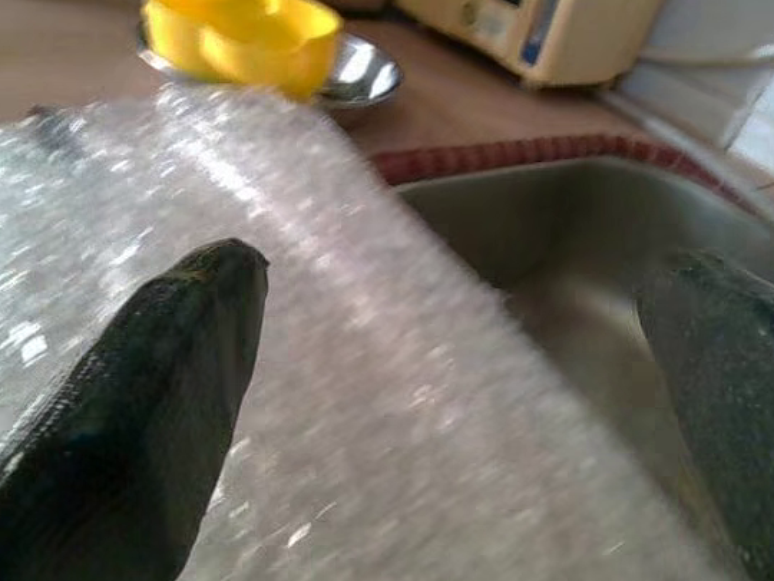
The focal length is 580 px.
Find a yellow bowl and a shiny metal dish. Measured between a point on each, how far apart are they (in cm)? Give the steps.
Yellow bowl: pixel (270, 30), depth ≈ 37.0 cm
Shiny metal dish: pixel (366, 78), depth ≈ 38.5 cm
Difference across the image ≈ 6.6 cm
Depth difference = 38.5 − 37.0 = 1.5 cm
Distance = √(difference across the image² + depth difference²) = √(6.6² + 1.5²) = 6.8 cm
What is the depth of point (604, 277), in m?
0.510
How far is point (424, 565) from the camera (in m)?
0.130
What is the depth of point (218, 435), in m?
0.080
